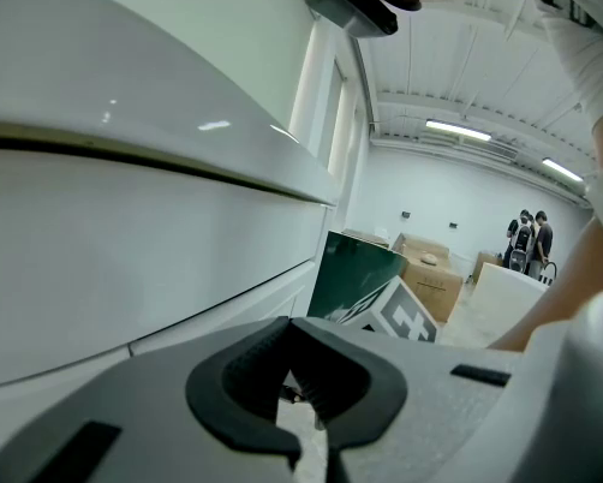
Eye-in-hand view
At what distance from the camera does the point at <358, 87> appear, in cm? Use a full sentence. From the lens, the point at <358, 87> is about 216.4 cm away.
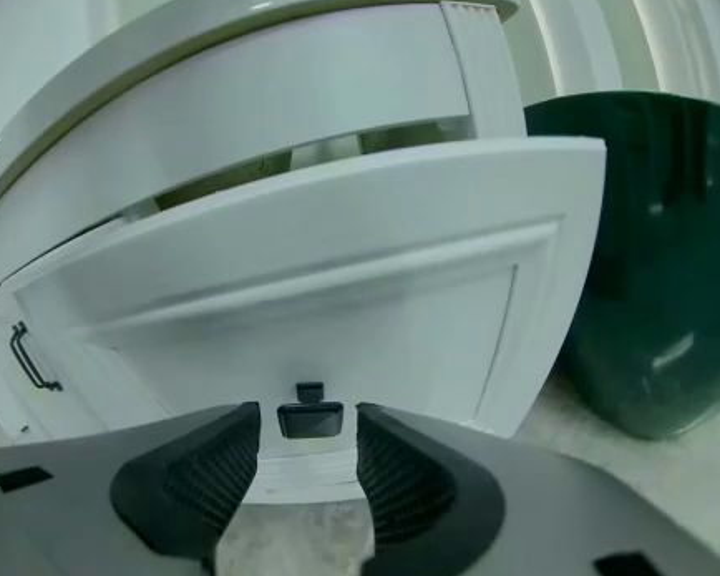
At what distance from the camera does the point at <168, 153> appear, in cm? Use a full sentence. From the lens, the point at <168, 153> is about 14.4 cm away.
